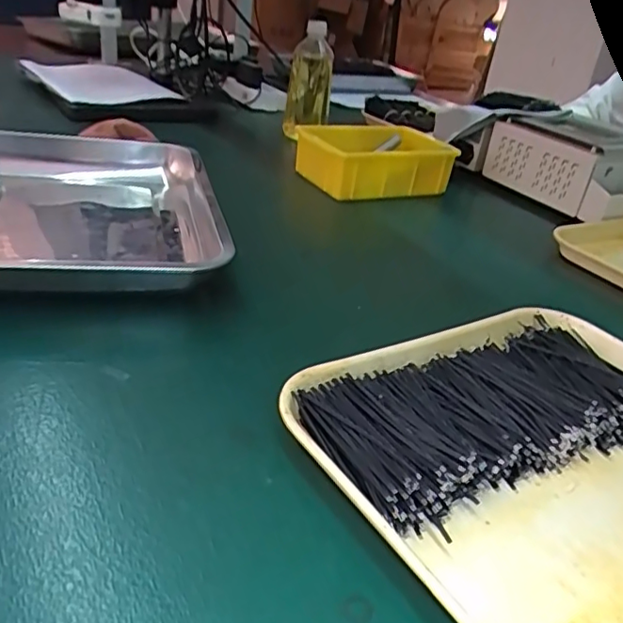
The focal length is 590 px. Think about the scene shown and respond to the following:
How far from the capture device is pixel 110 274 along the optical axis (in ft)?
1.431

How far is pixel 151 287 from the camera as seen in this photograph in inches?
18.44

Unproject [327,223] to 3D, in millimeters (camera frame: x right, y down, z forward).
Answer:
(21, -113, 758)

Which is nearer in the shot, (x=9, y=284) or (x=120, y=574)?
(x=120, y=574)

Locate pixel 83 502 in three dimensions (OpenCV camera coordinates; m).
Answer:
(-0.115, 0.096, 0.298)

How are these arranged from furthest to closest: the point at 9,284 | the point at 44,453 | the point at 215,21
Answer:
the point at 215,21 → the point at 9,284 → the point at 44,453

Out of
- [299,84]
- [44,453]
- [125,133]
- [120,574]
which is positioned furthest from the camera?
[299,84]

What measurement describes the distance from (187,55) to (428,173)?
1.644 ft

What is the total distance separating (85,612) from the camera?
25.0cm

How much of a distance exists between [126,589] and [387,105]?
3.512 ft

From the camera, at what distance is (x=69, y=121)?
2.951 ft

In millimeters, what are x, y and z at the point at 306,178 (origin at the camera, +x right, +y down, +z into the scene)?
(-7, -172, 764)

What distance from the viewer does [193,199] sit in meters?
0.701

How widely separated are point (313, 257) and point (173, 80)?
0.500 metres

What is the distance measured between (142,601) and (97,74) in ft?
3.197

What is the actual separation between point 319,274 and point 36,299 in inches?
15.39

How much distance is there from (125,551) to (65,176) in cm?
52.6

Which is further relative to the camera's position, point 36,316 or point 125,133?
point 125,133

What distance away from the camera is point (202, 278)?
47.0 cm

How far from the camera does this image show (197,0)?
99.0 centimetres

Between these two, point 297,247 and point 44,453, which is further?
point 297,247

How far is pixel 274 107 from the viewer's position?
1.144 meters

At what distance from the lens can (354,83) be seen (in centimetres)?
123.1
